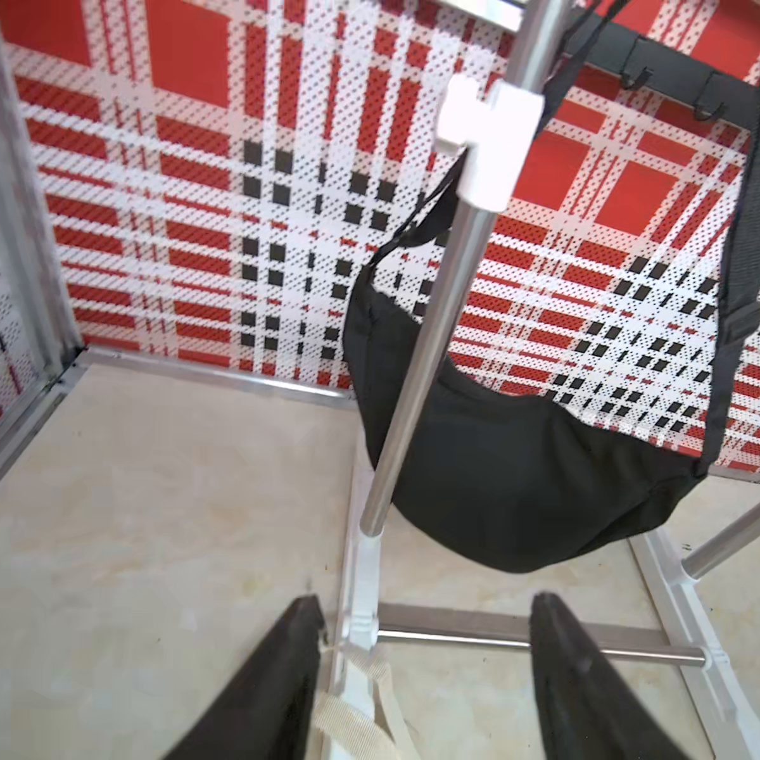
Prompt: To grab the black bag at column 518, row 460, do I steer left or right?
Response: Right

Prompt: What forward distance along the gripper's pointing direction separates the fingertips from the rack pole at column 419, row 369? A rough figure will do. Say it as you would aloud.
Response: Twenty centimetres

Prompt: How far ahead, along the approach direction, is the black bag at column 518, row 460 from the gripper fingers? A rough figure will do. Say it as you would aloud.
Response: Twenty-four centimetres

